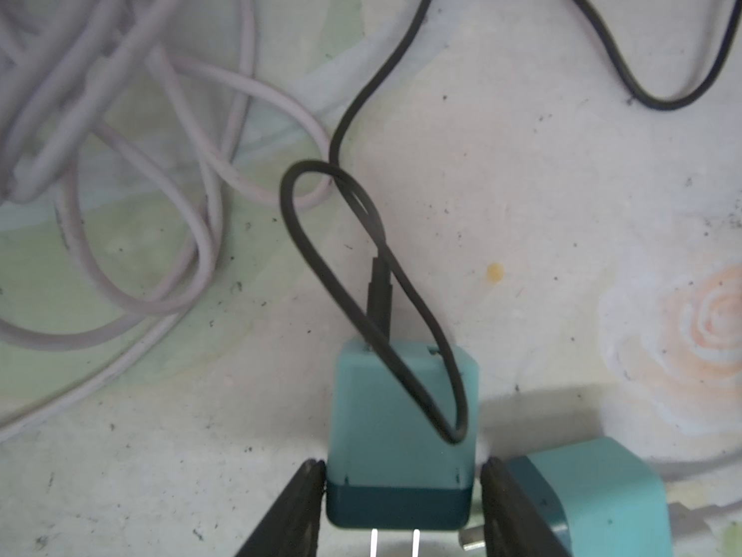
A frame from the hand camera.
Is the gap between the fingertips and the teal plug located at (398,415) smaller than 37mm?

Yes.

